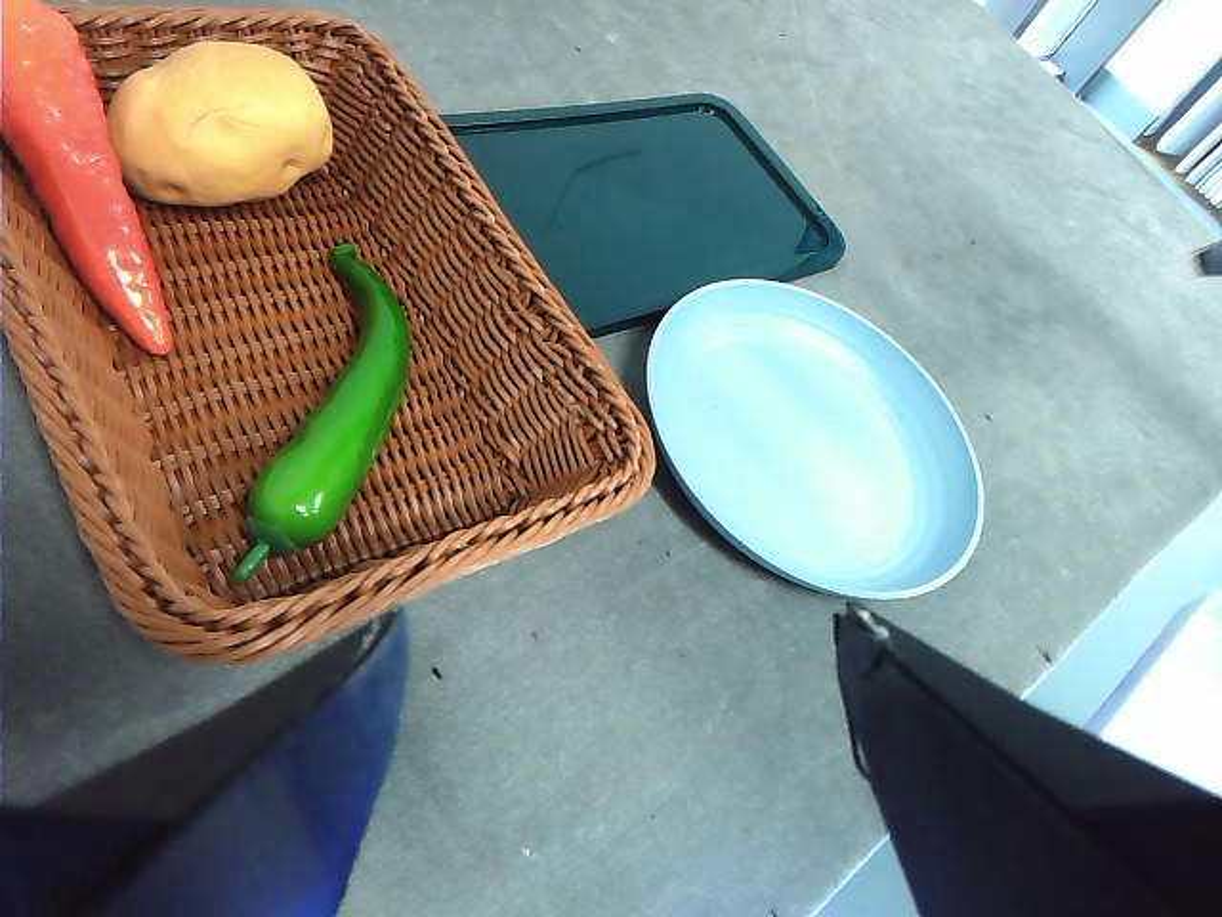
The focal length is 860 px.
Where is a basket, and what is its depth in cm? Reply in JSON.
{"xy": [514, 383], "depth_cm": 38.1}
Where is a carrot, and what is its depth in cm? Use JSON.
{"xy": [77, 182], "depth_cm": 32.5}
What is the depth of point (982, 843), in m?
0.091
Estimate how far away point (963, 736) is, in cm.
9.3
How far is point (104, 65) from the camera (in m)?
0.372
